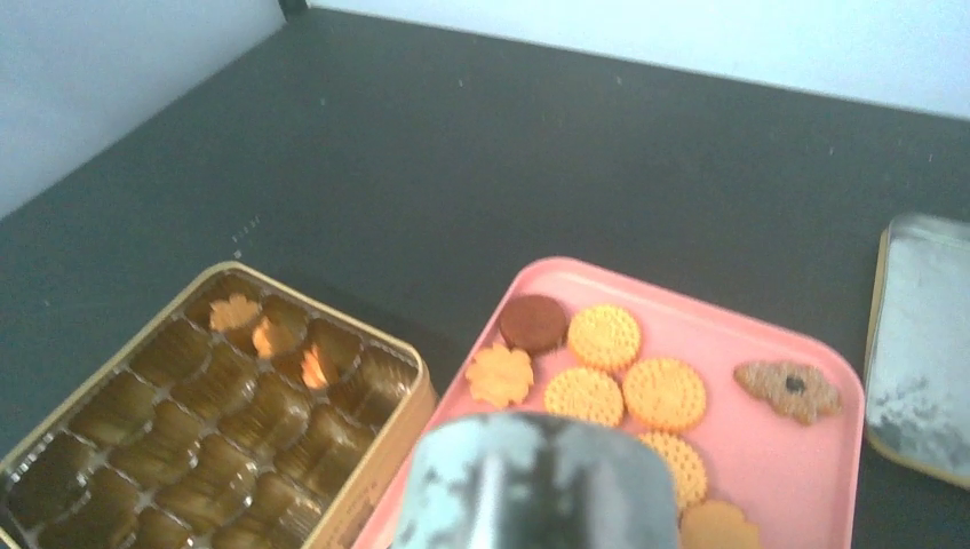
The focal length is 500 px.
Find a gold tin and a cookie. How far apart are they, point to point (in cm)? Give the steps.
Gold tin: at (146, 456), depth ≈ 28.4 cm
Cookie: at (786, 383), depth ≈ 29.0 cm
Difference in the image plane ≈ 37.6 cm
Depth difference = 29.0 − 28.4 = 0.6 cm
Straight-line distance = √(difference in the image plane² + depth difference²) = √(37.6² + 0.6²) = 37.6 cm
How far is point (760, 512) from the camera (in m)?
0.258
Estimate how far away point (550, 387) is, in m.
0.304
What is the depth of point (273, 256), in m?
0.418
